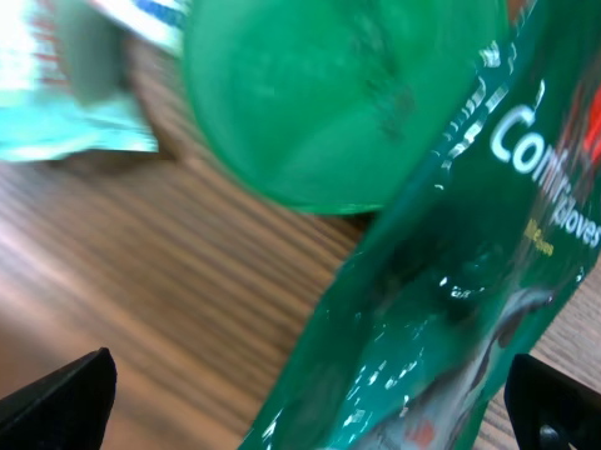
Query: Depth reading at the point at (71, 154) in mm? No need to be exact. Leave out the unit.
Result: 177
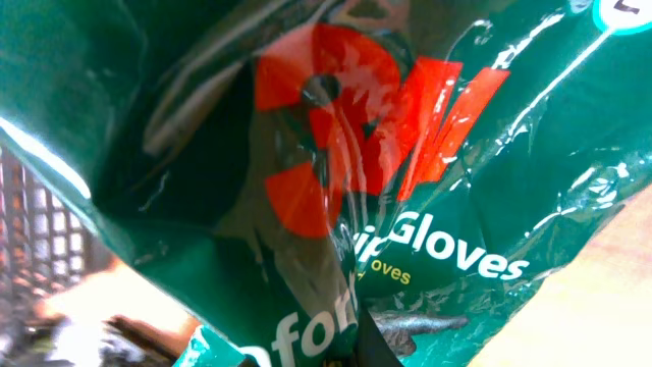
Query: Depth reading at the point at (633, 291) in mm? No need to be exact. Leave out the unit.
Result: 219
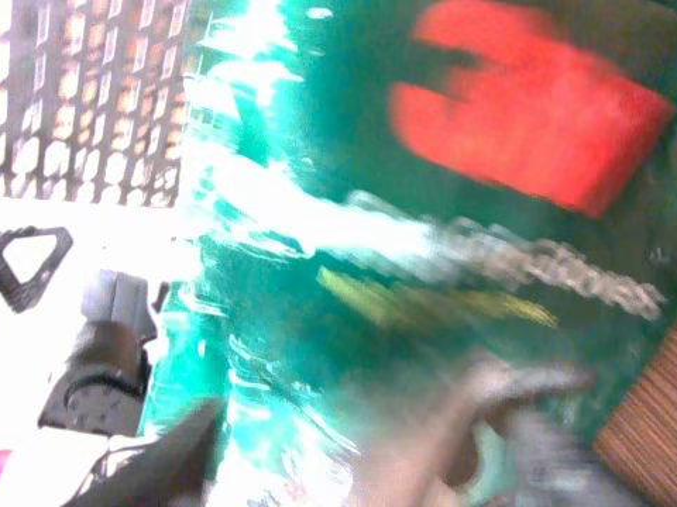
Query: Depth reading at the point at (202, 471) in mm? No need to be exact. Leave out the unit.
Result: 95
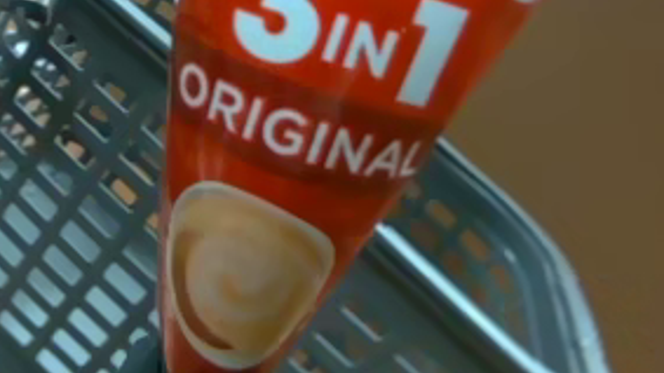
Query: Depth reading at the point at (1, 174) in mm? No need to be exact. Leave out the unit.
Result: 441
